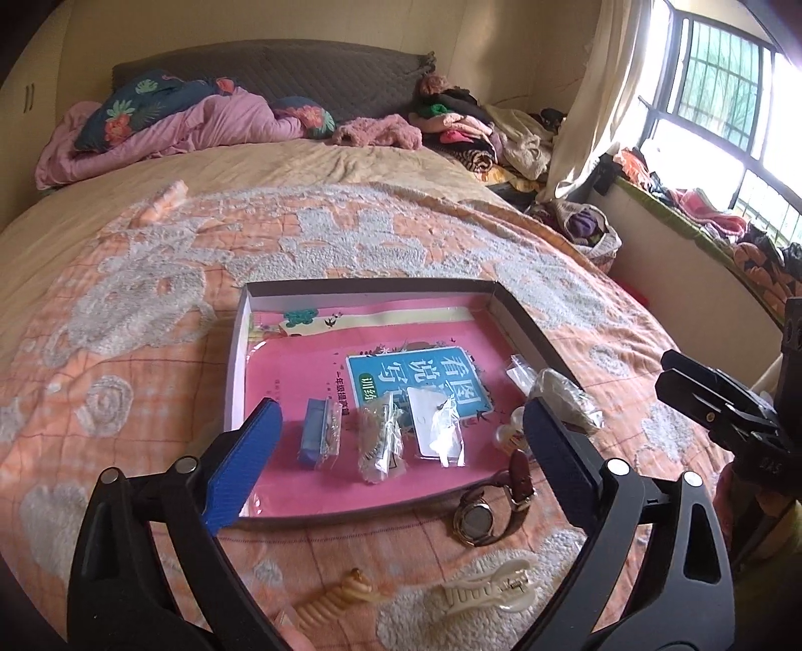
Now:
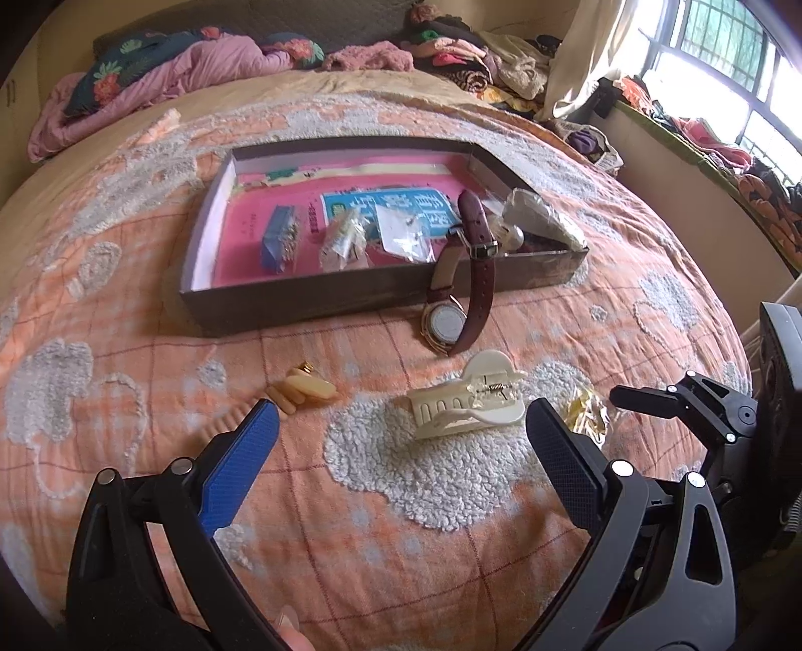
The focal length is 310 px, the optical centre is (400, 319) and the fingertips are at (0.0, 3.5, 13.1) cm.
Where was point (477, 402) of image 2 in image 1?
[500, 595]
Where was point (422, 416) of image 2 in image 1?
[453, 598]
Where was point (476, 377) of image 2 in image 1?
[502, 579]
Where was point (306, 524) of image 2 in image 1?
out of view
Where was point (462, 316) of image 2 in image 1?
[490, 515]
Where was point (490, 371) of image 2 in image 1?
[513, 574]
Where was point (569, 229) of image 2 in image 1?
[590, 413]
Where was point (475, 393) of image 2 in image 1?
[499, 590]
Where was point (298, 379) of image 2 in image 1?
[357, 591]
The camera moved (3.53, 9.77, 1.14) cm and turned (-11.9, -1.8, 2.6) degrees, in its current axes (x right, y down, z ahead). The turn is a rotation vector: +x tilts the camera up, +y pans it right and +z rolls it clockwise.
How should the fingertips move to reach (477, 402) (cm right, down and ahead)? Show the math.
In image 1: (500, 595)
Lens distortion: too large to triangulate
Depth by eye ≈ 14.0 cm
Right of the camera ≈ 3.7 cm
Down from the camera ≈ 4.0 cm
From the fingertips = (right, down, depth) − fingertips = (3.7, 4.0, 14.0) − (0.0, 3.5, 13.1) = (3.7, 0.5, 0.9) cm
If I closed now, would that point be between the fingertips? maybe
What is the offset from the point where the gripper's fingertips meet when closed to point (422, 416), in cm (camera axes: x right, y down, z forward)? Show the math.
In image 1: (453, 598)
Lens distortion: too large to triangulate
Depth by eye ≈ 15.0 cm
Right of the camera ≈ 1.1 cm
Down from the camera ≈ 4.9 cm
From the fingertips = (right, down, depth) − fingertips = (1.1, 4.9, 15.0) − (0.0, 3.5, 13.1) = (1.1, 1.4, 1.9) cm
If I closed now, would that point be between the fingertips? no
